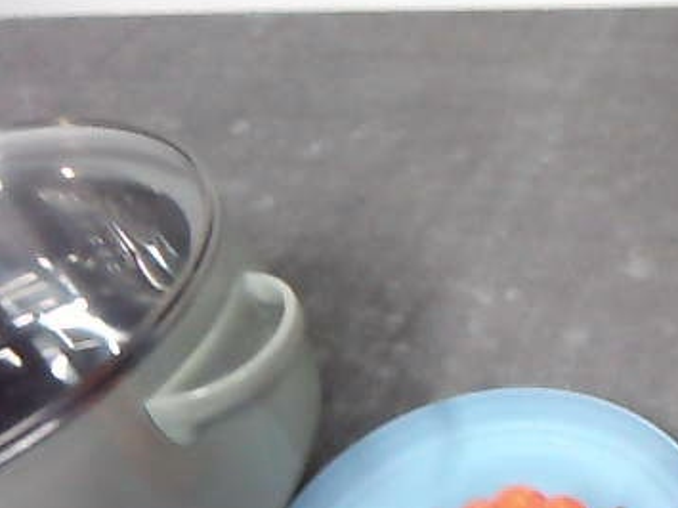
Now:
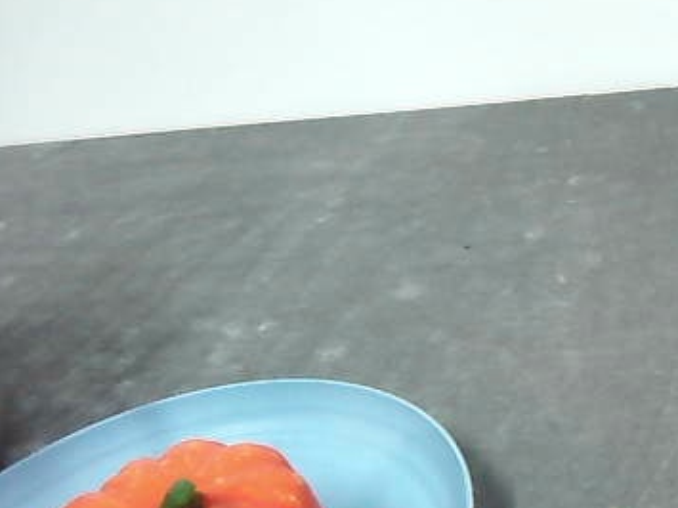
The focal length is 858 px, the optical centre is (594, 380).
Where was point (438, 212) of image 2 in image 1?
[658, 164]
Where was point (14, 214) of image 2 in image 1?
[254, 113]
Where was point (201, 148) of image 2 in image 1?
[414, 40]
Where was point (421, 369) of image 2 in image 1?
[659, 368]
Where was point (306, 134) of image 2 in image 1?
[515, 32]
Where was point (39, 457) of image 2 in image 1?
[364, 445]
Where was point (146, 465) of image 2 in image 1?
out of view
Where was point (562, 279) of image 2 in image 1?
out of view
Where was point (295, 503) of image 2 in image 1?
out of view
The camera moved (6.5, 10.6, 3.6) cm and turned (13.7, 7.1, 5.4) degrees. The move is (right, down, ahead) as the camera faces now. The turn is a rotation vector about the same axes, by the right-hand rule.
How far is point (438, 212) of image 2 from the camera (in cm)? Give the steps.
In image 1: (658, 164)
Lens distortion: small
Corrected for the turn = (658, 164) rotated by (-13.7, -7.1, -5.4) degrees = (540, 374)
Shift in y = 374 - 212 = 162 px
Pixels from centre = 374 - 380 = -6 px
Depth = (focal length * move down - pixels from centre * move ahead) / shift = (858 * 10.6 - (-6) * 3.6) / 162 = (9094.8 - (-21.6)) / 162 = 9116.4 / 162 = 56.3 cm
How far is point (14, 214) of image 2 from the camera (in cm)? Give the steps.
In image 1: (254, 113)
Lens distortion: small
Corrected for the turn = (254, 113) rotated by (-13.7, -7.1, -5.4) degrees = (126, 355)
Shift in y = 355 - 214 = 141 px
Pixels from centre = 355 - 380 = -25 px
Depth = (focal length * move down - pixels from centre * move ahead) / shift = (858 * 10.6 - (-25) * 3.6) / 141 = (9094.8 - (-90)) / 141 = 9184.8 / 141 = 65.1 cm
